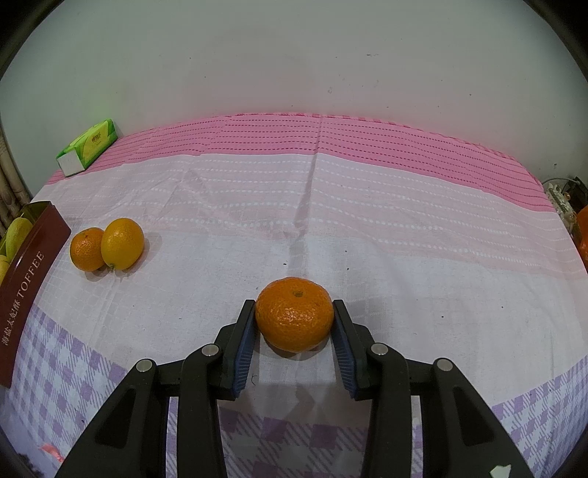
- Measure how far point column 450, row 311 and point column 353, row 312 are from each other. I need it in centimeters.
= 7.1
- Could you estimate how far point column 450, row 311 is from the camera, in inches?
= 4.7
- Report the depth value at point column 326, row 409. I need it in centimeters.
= 9.1
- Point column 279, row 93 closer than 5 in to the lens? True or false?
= false
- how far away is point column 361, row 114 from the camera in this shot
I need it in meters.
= 0.317
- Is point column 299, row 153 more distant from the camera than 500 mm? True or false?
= false
